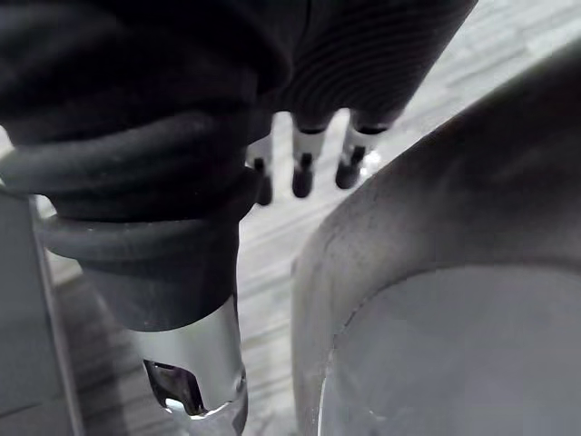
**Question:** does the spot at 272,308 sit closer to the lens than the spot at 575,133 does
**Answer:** No

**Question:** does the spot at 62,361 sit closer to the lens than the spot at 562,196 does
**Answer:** No

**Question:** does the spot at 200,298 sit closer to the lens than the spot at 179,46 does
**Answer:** No

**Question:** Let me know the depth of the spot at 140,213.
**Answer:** The estimated depth of the spot at 140,213 from the camera is 0.06 meters.

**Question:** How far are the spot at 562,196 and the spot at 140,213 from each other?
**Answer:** The spot at 562,196 and the spot at 140,213 are 0.14 meters apart.

